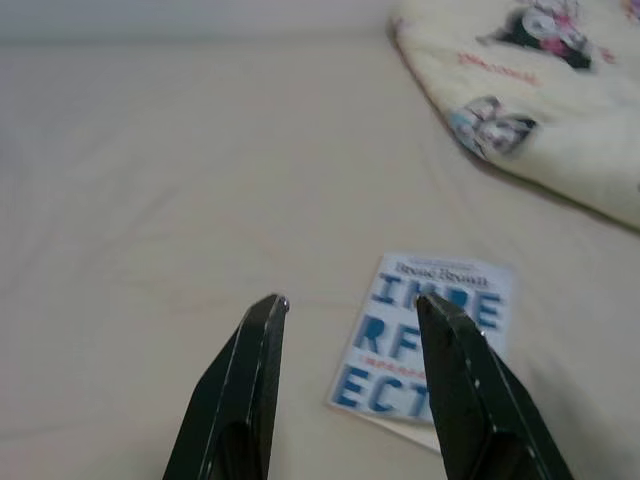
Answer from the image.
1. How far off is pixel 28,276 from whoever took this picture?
45.8cm
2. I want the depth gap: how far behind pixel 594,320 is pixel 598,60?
30.8cm
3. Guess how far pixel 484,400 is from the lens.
7.2cm
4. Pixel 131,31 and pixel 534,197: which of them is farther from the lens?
pixel 131,31
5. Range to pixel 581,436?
38.0cm
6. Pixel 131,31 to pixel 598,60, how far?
91.2cm
